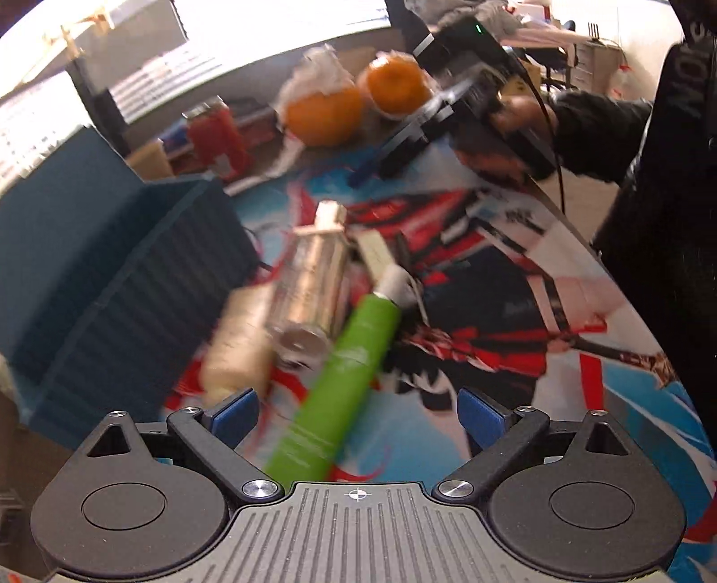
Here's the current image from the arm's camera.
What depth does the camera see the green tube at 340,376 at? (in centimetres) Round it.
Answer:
18 cm.
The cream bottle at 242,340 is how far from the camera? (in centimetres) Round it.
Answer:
19 cm.
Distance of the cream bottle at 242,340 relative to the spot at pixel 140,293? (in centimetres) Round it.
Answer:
8 cm.
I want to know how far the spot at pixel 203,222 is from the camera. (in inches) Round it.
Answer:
9 in.
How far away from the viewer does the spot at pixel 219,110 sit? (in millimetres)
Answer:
343 mm.
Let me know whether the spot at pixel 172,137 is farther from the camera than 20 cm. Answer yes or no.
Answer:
Yes.
